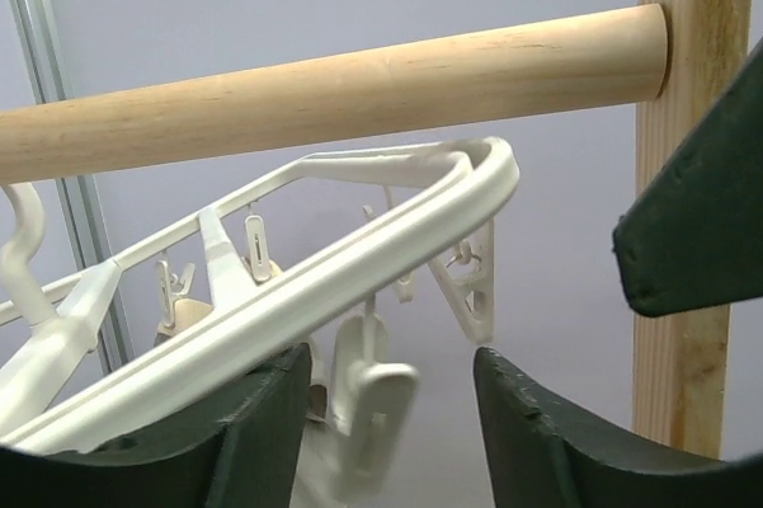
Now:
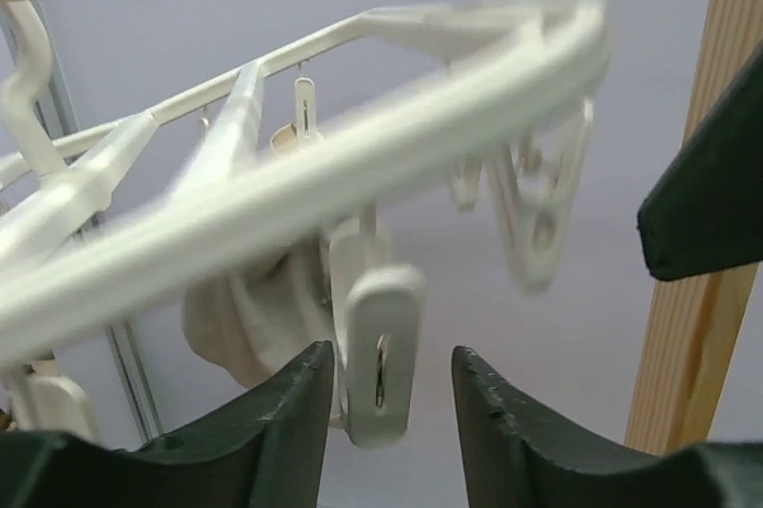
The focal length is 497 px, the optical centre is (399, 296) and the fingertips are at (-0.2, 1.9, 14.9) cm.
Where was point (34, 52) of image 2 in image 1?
[29, 223]
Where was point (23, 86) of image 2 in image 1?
[23, 246]
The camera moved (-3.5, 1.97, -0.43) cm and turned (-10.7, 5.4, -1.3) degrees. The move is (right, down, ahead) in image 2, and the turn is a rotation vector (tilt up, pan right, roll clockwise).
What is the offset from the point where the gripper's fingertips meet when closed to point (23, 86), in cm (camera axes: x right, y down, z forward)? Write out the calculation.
In image 1: (23, 246)
Lens distortion: small
Corrected for the turn = (23, 246) rotated by (10.7, -5.4, 1.3) degrees = (-72, 130)
Disparity in x = -72 - 23 = -95 px
Pixels from centre = -72 - 399 = -471 px
Depth = (focal length * move right - pixels from centre * move ahead) / disparity = (497 * (-3.5) - (-471) * (-0.43)) / (-95) = (-1739.5 - 202.53) / (-95) = -1942.03 / (-95) = 20.4 cm
Right of the camera ≈ -15.7 cm
Down from the camera ≈ -8.7 cm
Offset = (right, down, depth) - fingertips = (-15.7, -8.7, 20.4) - (-0.2, 1.9, 14.9) = (-15.5, -10.6, 5.5) cm
Between the fingers? no
